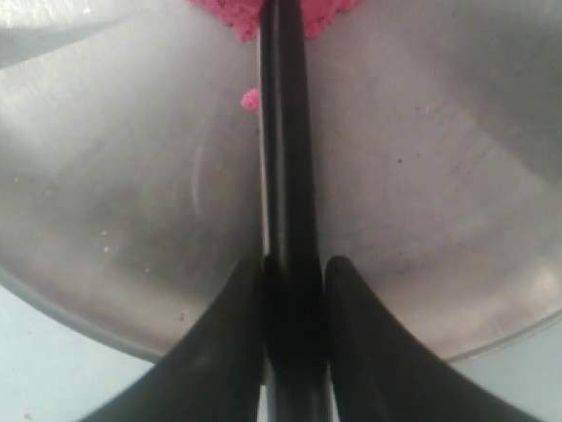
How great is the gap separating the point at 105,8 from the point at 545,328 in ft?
0.51

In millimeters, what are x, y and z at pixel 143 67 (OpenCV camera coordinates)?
(-37, -38, 126)

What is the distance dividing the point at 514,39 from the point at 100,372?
156 mm

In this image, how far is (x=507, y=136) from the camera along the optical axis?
134mm

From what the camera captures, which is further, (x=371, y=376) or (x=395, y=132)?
(x=395, y=132)

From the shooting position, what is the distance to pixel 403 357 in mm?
77

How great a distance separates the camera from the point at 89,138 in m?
0.13

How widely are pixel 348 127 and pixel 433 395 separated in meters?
0.08

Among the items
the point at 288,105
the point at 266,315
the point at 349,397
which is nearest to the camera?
the point at 349,397

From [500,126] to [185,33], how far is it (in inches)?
3.58

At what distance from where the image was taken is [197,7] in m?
0.12

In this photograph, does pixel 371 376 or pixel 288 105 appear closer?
pixel 371 376

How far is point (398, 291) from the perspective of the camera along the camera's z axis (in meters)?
0.14

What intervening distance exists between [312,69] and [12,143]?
0.08m

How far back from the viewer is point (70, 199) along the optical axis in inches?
5.14

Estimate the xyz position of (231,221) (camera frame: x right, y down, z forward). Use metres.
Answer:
(-0.014, 0.003, 0.133)

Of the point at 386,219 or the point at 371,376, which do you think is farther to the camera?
the point at 386,219

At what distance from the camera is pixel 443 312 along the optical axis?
0.457ft

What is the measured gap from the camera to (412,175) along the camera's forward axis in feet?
0.44

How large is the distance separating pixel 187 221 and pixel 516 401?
4.77 inches

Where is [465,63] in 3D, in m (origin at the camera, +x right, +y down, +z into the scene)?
(0.051, -0.041, 0.130)

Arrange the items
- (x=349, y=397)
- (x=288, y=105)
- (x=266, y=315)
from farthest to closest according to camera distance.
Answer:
(x=288, y=105)
(x=266, y=315)
(x=349, y=397)

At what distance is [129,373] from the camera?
150 mm
